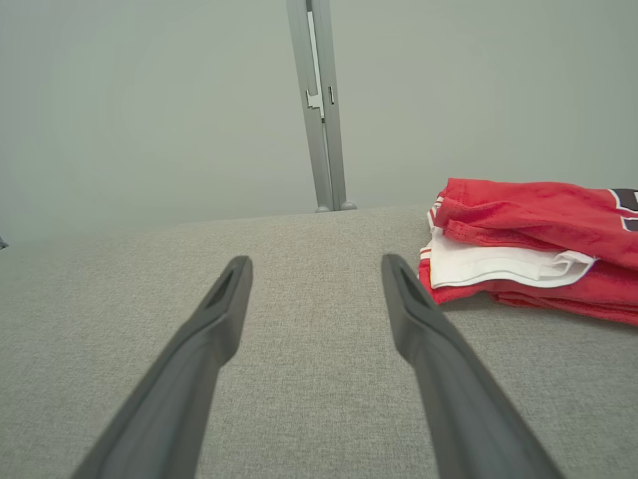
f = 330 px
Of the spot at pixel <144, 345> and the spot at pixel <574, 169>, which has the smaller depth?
the spot at pixel <144, 345>
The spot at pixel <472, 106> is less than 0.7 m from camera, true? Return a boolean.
true
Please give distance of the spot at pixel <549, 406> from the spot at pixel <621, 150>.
about 0.571 m
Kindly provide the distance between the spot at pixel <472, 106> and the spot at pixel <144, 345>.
about 0.570 m
